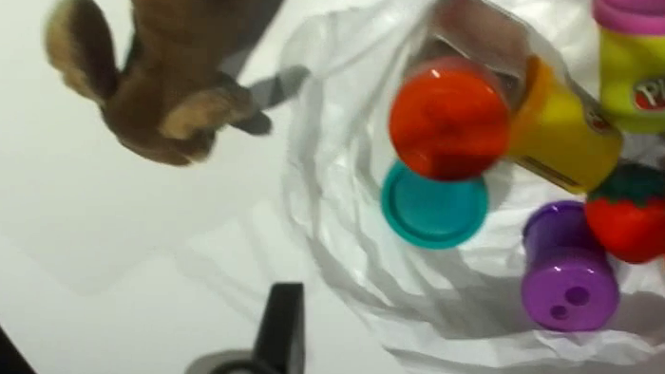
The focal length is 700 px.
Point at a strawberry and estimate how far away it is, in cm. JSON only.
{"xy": [638, 217], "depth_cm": 31.7}
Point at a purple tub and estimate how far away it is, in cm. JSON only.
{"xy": [568, 274], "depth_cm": 33.0}
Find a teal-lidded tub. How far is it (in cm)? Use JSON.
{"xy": [436, 205], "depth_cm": 33.3}
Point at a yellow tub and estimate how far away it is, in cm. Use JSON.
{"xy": [568, 132], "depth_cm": 31.3}
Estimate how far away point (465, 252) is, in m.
0.398
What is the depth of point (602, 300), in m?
0.333
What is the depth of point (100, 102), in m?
0.336
